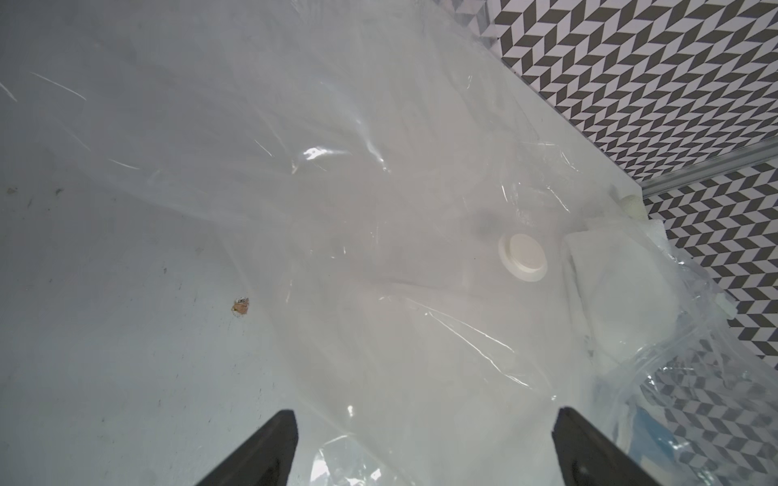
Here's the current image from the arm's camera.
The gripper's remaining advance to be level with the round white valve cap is 273 millimetres.
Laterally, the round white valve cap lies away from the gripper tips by 166 millimetres to the right.
